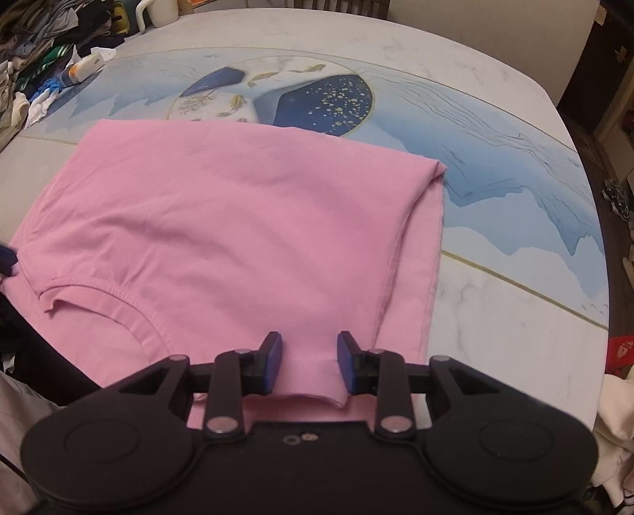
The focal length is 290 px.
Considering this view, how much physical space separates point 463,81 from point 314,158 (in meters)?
0.36

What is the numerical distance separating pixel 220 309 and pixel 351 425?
12.1cm

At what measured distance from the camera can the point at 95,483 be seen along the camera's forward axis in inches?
1.27

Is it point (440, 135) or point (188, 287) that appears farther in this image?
point (440, 135)

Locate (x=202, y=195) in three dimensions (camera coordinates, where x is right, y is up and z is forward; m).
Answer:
(-0.073, 0.056, 0.191)

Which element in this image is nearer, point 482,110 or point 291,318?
point 291,318

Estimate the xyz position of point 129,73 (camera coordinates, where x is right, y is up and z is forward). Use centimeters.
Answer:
(-33.9, 38.6, 38.8)

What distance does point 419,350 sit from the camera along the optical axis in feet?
0.54

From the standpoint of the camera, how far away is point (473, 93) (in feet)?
1.08

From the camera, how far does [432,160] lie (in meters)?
0.23

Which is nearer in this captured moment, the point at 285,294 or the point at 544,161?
the point at 285,294

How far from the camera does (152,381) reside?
0.08m

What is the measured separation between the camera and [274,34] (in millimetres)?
417

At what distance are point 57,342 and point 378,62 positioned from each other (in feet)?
1.68

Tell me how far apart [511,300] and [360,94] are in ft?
0.91

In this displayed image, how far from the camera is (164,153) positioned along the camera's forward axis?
0.21 meters

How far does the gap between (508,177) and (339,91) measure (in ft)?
0.71

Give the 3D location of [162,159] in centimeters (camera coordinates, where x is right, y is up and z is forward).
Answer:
(-12.1, 9.7, 21.1)

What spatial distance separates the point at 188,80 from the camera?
337 millimetres

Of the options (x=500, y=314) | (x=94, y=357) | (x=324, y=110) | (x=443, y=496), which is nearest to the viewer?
(x=443, y=496)

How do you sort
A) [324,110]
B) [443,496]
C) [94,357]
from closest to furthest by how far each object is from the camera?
[443,496]
[94,357]
[324,110]

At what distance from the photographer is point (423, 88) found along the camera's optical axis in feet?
1.05

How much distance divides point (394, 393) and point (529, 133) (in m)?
0.43
